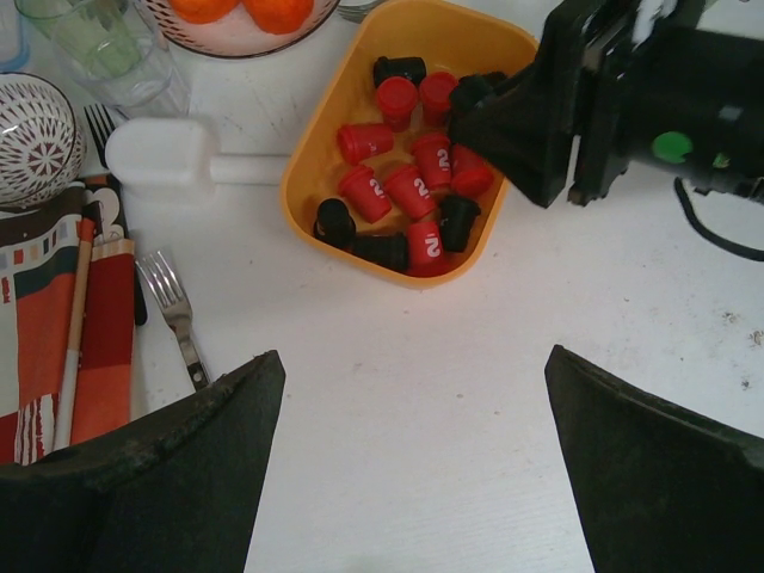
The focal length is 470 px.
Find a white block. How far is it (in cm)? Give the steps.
Pixel: (161, 155)
Edge pixels: (192, 205), (198, 120)
Size in the image = √((198 − 192)² + (205 − 120)²) = 85 px
Actual size ≈ 7.4 cm
Distance = focal length × actual size / size in the image = 470 × 7.4 / 85 = 40.9 cm
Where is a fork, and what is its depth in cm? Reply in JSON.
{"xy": [177, 313], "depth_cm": 39.7}
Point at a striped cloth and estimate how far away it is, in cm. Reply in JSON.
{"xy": [49, 309], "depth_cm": 36.7}
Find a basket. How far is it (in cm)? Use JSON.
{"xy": [313, 143], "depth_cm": 37.6}
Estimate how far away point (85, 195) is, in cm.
40.7
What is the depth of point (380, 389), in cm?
38.3
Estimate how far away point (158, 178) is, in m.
0.388
